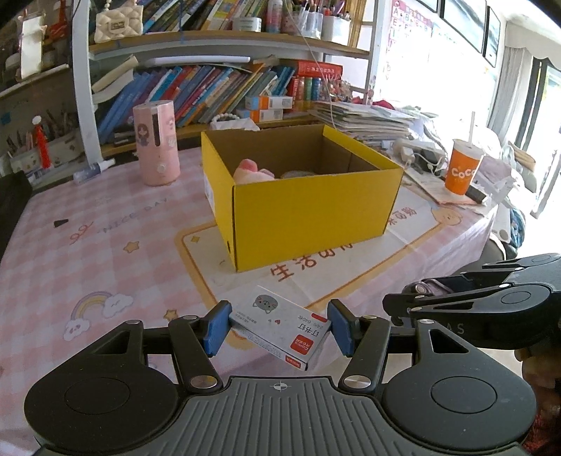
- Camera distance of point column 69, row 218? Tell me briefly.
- The depth of point column 69, row 218 is 0.38 metres.
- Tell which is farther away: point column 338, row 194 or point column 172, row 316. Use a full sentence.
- Of the pair point column 338, row 194 and point column 172, row 316, the one farther out is point column 338, row 194.
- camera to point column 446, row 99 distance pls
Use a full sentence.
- Measured from the camera, point column 446, row 99 is 1.61 metres away.
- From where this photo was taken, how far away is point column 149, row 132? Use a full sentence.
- The range from the camera to point column 149, row 132 is 0.41 metres.
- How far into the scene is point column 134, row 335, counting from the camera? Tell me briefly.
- Point column 134, row 335 is at a depth of 0.08 metres.
